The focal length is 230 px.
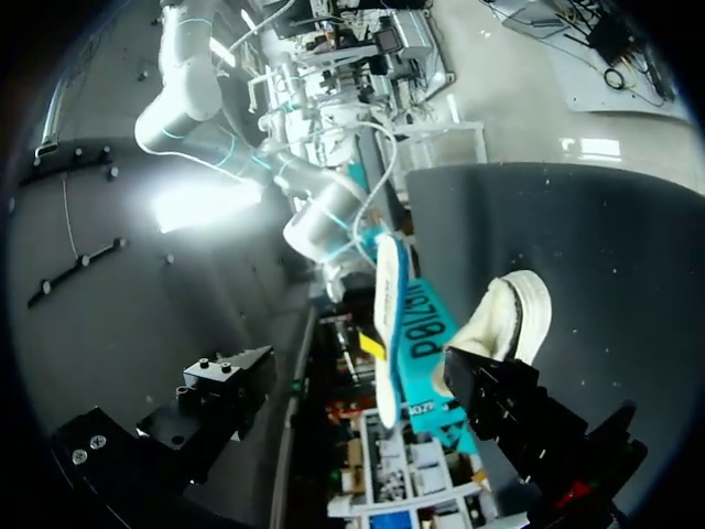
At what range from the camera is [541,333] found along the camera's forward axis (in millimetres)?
191

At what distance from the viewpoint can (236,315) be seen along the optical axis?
3.250m

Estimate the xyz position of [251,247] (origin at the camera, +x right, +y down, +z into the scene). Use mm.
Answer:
(-2025, -448, 4053)

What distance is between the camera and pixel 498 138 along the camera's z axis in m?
1.000

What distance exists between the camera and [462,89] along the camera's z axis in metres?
1.106

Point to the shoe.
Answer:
[503, 317]

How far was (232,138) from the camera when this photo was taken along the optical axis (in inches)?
17.82

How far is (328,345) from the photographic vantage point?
15.802 feet

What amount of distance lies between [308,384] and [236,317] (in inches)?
71.23

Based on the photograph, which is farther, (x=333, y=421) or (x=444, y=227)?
(x=333, y=421)

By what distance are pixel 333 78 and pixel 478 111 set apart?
2.465m

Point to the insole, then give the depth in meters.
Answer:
[382,313], 0.228 meters

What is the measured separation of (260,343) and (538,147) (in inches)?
172.10

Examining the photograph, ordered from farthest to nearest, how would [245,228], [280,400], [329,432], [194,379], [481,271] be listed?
[245,228] → [280,400] → [329,432] → [481,271] → [194,379]

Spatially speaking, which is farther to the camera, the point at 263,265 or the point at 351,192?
the point at 263,265

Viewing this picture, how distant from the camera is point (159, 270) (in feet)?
6.190

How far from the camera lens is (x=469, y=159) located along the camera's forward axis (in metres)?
1.382

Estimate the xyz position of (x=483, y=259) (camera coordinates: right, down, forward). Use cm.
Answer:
(19.4, -1.8, 33.0)

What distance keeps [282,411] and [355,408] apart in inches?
54.86
